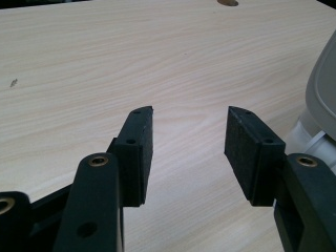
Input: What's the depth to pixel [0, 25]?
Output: 36.5 cm.
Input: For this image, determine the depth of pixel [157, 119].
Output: 26.0 cm.
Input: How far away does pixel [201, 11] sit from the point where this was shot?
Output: 46.3 cm.
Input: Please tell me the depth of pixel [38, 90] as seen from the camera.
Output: 27.7 cm.
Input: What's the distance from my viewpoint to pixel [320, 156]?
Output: 14.0 cm.
